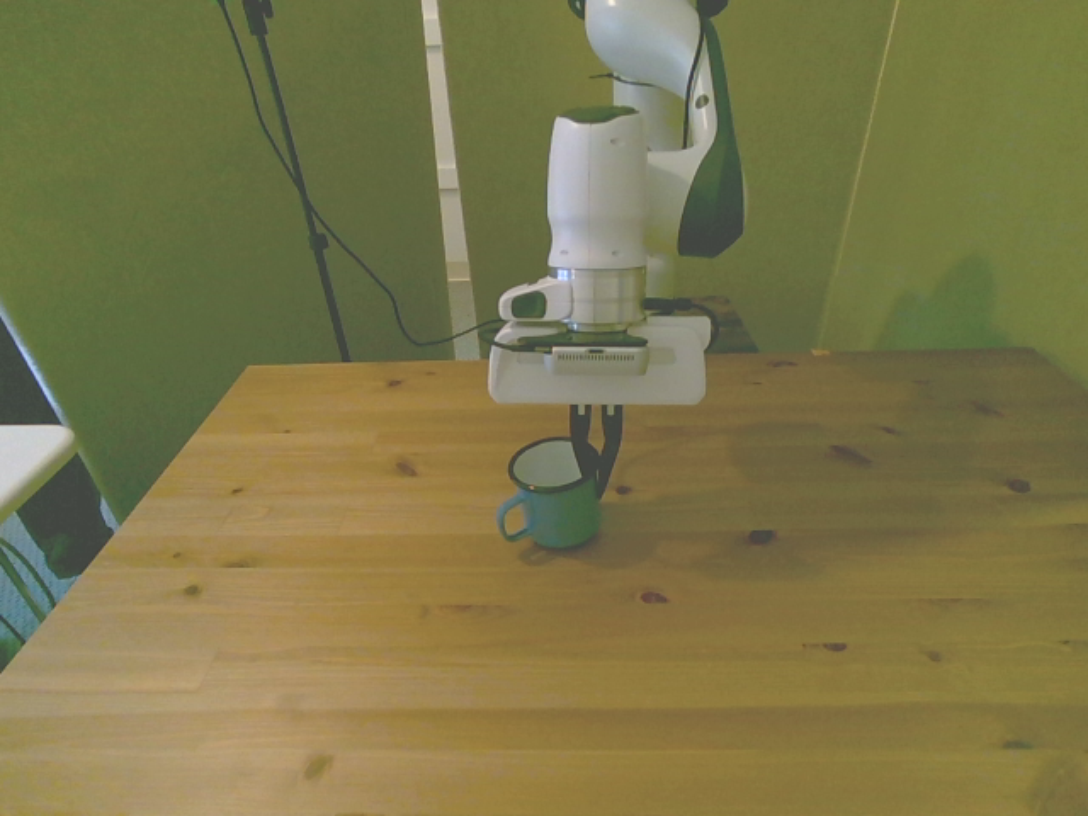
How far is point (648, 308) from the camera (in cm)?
59.4
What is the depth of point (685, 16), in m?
0.66
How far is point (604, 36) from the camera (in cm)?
69.0
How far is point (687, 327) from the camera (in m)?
0.58
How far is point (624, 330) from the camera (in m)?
0.59
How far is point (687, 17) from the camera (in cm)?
65.4
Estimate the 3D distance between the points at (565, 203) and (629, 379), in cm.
16.5
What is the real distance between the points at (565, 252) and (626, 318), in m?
0.08
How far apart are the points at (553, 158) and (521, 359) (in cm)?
17.3
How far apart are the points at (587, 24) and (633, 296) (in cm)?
34.5
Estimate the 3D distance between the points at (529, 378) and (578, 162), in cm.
19.0
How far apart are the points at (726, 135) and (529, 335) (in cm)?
26.2
